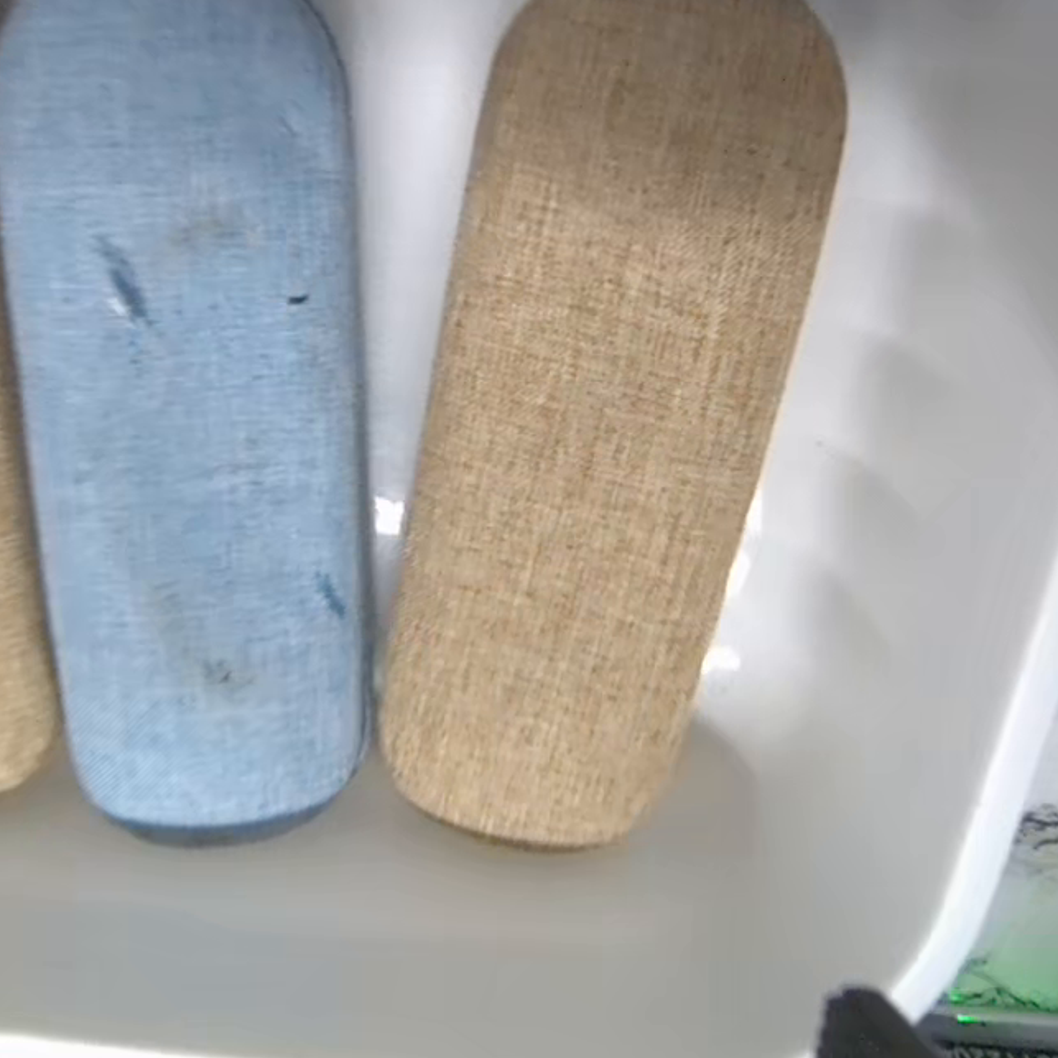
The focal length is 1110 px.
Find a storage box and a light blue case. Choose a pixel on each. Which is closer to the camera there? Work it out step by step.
Storage box: pixel (395, 963), depth ~ 20.7 cm
Light blue case: pixel (175, 175), depth ~ 18.4 cm
Comparison: 18.4 < 20.7
Answer: light blue case
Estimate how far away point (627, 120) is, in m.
0.180
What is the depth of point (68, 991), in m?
0.201
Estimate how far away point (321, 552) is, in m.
0.211
